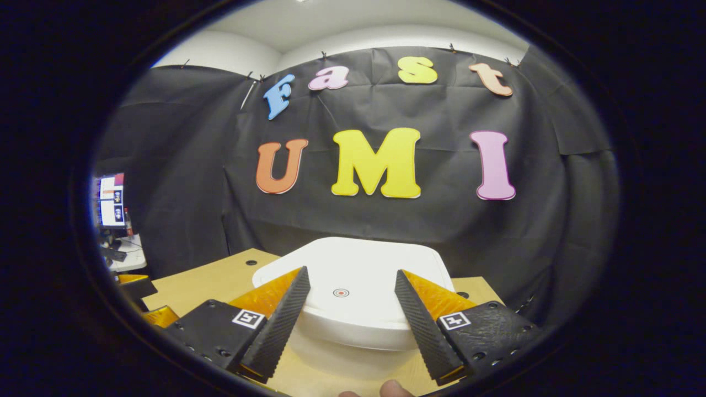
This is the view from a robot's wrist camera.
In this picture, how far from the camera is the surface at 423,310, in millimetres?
85

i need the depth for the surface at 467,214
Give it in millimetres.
537

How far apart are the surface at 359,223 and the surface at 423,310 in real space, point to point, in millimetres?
593

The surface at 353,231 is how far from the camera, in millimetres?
683

